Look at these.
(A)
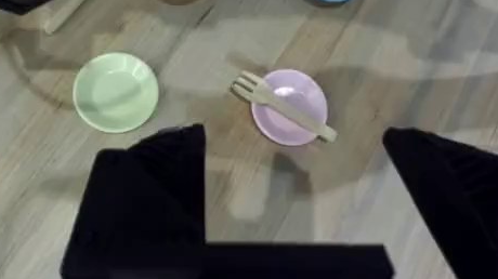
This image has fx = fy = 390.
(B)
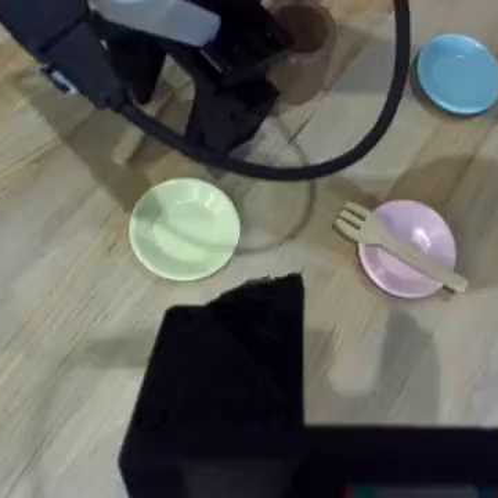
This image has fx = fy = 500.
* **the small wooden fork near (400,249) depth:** 0.387 meters.
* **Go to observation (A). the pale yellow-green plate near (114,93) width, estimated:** 0.079 meters.
